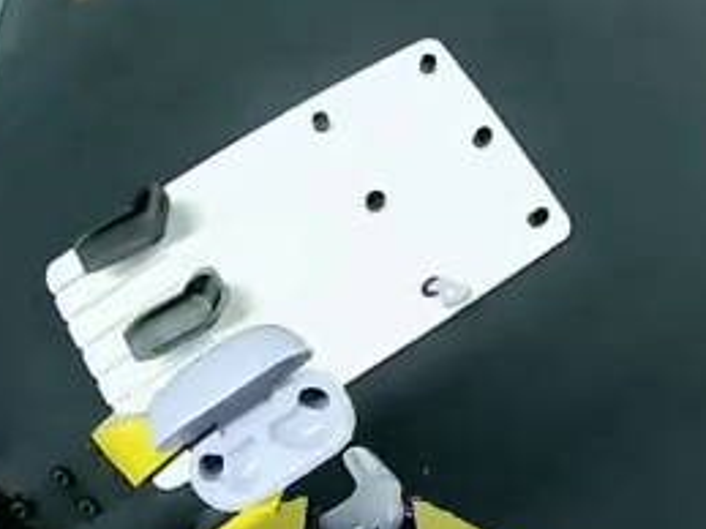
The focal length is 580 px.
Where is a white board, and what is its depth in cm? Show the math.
Location: (391, 189)
Endpoints: (237, 141), (371, 366)
Apparent size = sqrt((371 - 237)^2 + (366 - 141)^2) = 262 px
Real size ≈ 15.9 cm
Distance from the camera = focal length * real size / apparent size = 580 * 15.9 / 262 = 35.2 cm
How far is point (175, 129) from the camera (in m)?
0.351
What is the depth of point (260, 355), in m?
0.135
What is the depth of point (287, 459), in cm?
14.8
